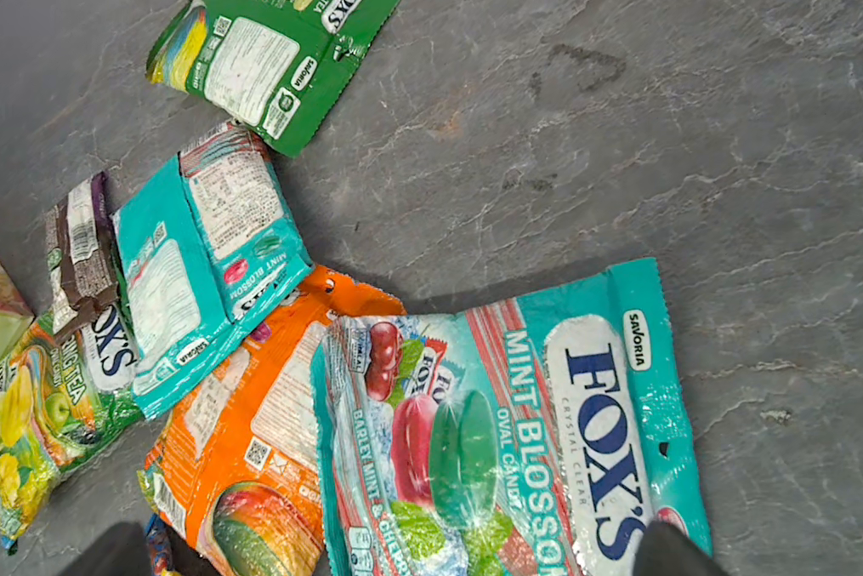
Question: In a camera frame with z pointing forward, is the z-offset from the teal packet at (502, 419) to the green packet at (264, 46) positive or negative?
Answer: positive

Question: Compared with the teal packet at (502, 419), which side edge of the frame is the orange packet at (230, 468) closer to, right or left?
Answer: left

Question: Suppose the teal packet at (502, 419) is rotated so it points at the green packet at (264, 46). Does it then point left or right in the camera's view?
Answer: left

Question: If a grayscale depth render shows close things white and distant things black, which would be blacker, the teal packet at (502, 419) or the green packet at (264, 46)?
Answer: the green packet

